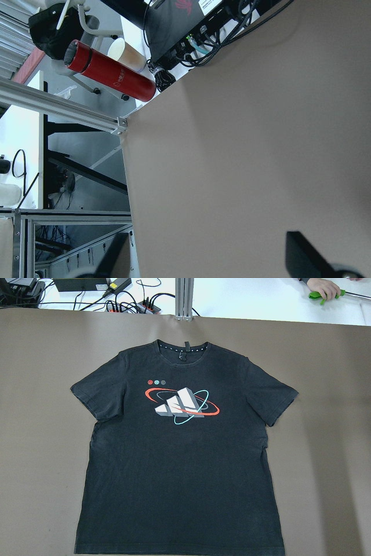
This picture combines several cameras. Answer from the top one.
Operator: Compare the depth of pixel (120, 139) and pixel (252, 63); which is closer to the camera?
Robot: Comparing pixel (120, 139) with pixel (252, 63), the nearer to the camera is pixel (252, 63).
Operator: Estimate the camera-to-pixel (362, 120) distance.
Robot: Measured from the camera, pixel (362, 120) is 331 mm away.
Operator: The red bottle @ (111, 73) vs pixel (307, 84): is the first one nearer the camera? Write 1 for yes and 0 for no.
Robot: 0
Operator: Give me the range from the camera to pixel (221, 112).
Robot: Looking through the camera, pixel (221, 112) is about 482 mm away.
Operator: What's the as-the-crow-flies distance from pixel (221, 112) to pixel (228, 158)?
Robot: The vector from pixel (221, 112) to pixel (228, 158) has a length of 86 mm.
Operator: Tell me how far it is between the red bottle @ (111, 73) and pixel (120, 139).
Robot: In the real scene, the red bottle @ (111, 73) and pixel (120, 139) are separated by 171 mm, point to point.
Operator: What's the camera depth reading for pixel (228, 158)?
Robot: The camera sees pixel (228, 158) at a depth of 453 mm.
